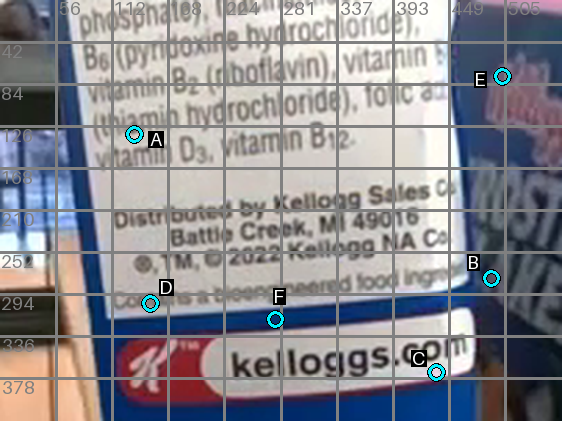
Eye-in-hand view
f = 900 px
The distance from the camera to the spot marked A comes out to 3.2 in.
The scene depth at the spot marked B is 4.5 in.
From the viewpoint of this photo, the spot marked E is 4.4 in away.
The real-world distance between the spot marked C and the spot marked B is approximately 1.3 in.
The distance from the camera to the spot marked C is 3.3 in.
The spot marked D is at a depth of 3.2 in.
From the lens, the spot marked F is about 3.2 in away.
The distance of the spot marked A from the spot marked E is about 2.0 in.
